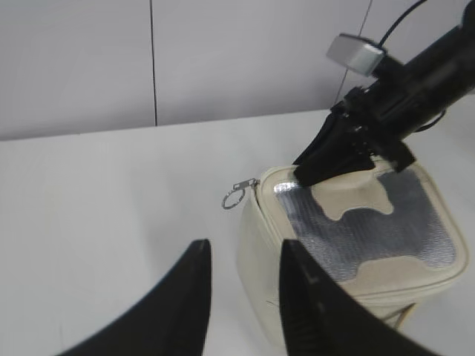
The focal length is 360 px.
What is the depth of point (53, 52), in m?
0.533
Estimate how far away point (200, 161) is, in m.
0.578
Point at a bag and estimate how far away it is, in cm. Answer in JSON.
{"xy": [378, 226], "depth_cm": 32.3}
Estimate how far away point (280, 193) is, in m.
0.339
